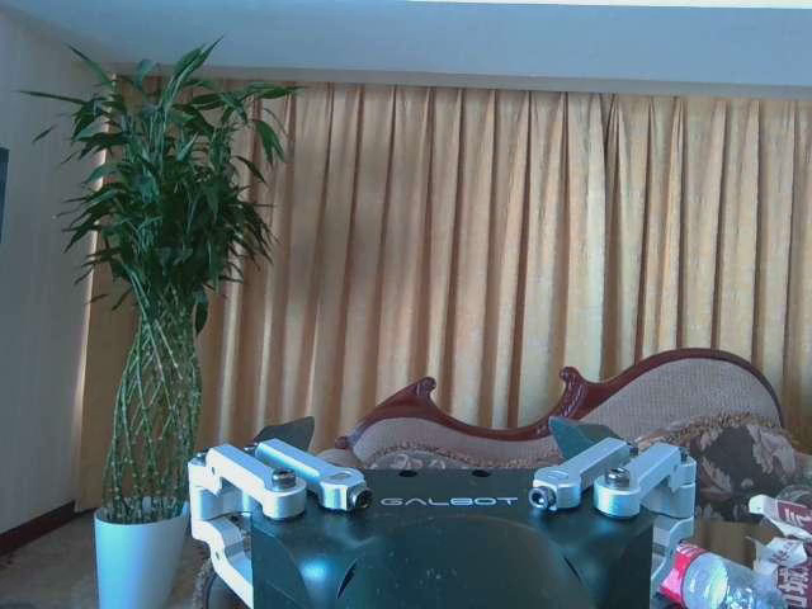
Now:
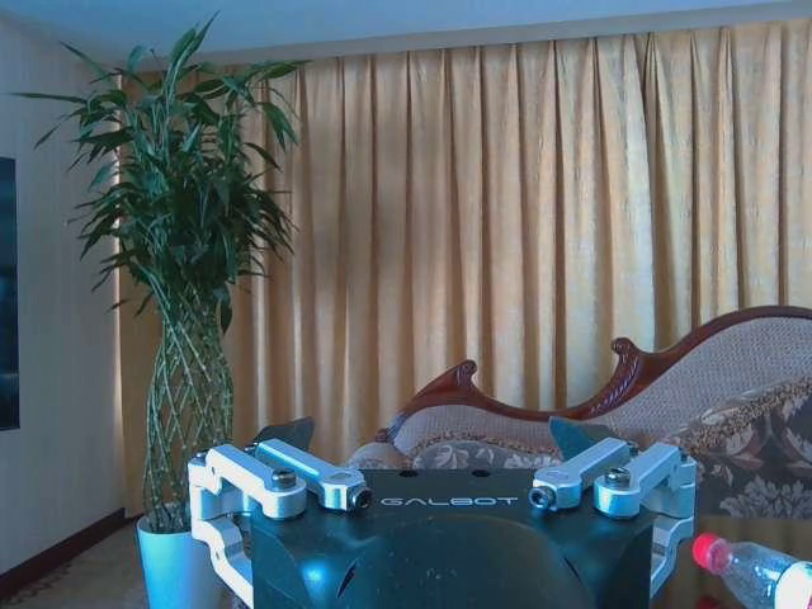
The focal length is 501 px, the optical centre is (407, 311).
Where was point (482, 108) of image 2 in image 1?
[460, 144]
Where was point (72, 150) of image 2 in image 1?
[65, 147]
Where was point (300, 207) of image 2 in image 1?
[280, 221]
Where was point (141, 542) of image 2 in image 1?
[97, 533]
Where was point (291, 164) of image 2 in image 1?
[275, 179]
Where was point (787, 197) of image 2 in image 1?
[723, 252]
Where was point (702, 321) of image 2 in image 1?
[643, 357]
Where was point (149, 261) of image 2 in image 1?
[132, 260]
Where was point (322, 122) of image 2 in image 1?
[309, 143]
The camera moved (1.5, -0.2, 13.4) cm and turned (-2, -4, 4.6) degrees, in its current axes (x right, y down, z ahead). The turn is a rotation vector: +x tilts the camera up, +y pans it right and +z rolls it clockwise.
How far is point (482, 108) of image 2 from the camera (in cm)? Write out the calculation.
In image 1: (460, 144)
Lens distortion: small
Corrected for the turn = (460, 144) rotated by (2, 4, -4.6) degrees = (482, 117)
Parallax in y = 117 - 108 = 9 px, too small to triangulate
Depth by eye ≈ 237.5 cm
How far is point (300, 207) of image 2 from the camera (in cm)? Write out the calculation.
In image 1: (280, 221)
Lens distortion: small
Corrected for the turn = (280, 221) rotated by (2, 4, -4.6) degrees = (309, 213)
Parallax in x = 309 - 300 = 9 px, too small to triangulate
Depth by eye ≈ 248.0 cm
